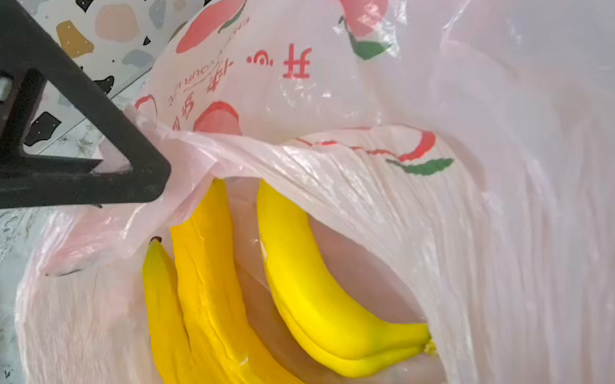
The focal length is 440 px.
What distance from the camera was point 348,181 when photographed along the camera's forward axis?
18.0 cm

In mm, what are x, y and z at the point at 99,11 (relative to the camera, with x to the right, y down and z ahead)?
(-268, -219, 521)

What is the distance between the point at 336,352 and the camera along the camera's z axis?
28.3 centimetres

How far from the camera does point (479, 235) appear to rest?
0.185 metres

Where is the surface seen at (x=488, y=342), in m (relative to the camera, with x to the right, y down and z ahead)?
(0.058, 0.048, 0.174)

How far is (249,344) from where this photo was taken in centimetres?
27.7

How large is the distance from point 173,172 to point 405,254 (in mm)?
93

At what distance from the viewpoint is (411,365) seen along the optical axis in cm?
30.3

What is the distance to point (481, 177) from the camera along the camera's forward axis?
0.195m

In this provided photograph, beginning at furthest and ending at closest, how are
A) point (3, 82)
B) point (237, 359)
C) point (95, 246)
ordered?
point (237, 359), point (95, 246), point (3, 82)

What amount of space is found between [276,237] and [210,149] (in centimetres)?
12.6

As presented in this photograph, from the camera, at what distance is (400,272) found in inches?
6.92

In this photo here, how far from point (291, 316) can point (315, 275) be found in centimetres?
2.8

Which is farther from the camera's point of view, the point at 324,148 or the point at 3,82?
the point at 324,148

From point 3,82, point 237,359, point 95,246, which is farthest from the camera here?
point 237,359

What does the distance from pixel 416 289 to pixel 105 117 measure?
0.405 ft

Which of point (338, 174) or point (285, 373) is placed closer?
point (338, 174)

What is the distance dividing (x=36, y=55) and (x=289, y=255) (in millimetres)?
197

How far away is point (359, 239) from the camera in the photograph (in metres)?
0.178

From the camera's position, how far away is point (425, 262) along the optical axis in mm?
178

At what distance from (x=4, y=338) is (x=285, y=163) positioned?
0.351 meters

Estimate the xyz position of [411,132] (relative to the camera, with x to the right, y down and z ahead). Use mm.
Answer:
(40, -23, 199)
